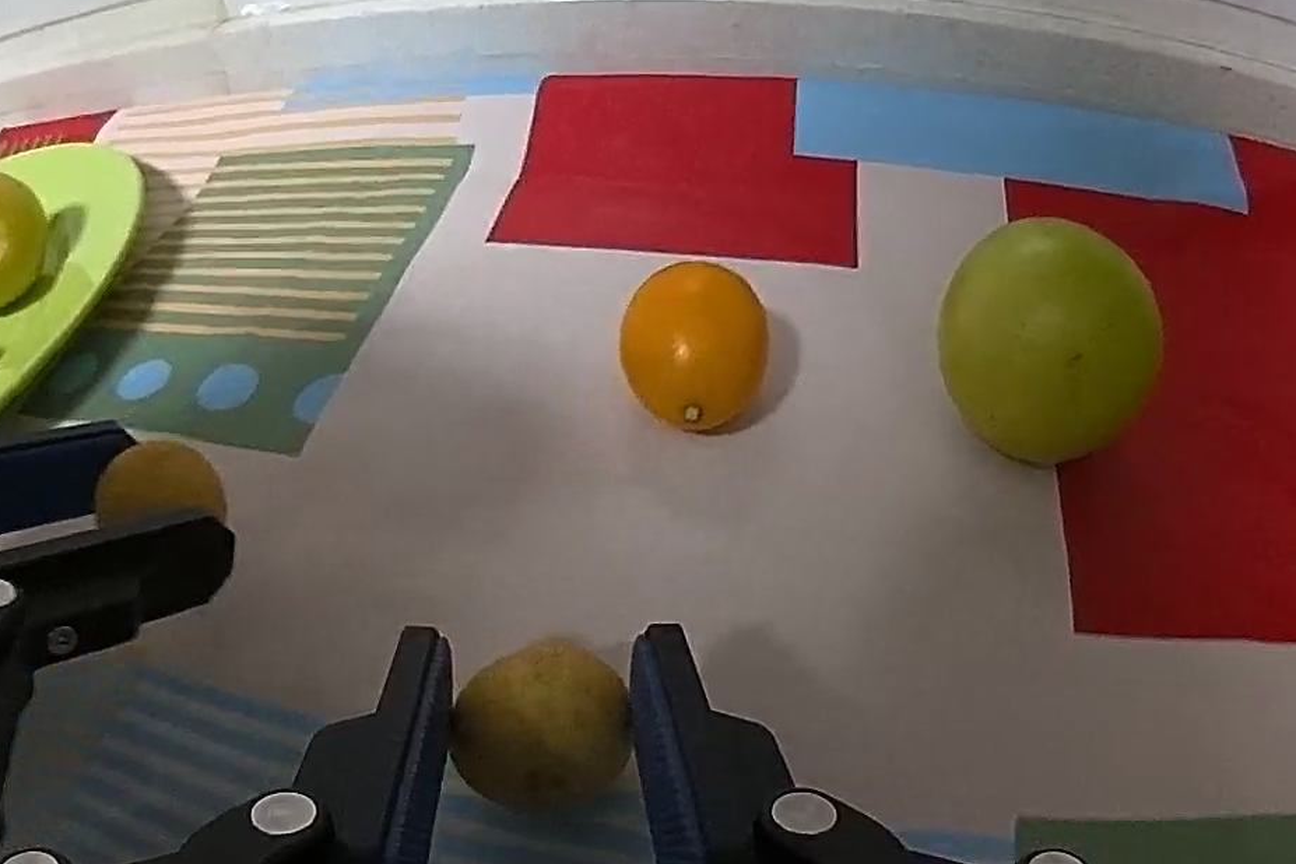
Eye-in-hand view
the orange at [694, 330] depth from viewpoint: 0.17 m
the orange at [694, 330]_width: 0.03 m
